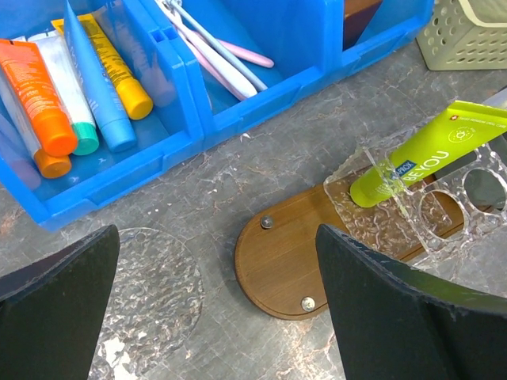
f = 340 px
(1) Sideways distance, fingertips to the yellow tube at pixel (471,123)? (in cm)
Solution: 15.0 cm to the right
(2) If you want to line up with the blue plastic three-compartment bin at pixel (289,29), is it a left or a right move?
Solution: right
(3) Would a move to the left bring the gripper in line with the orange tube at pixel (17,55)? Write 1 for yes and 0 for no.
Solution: 1
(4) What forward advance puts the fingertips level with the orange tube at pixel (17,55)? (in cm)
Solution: 22.4 cm
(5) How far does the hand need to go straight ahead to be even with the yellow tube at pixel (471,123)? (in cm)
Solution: 7.7 cm
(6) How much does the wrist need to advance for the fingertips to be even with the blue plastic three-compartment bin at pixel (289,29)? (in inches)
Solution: 10.4 in
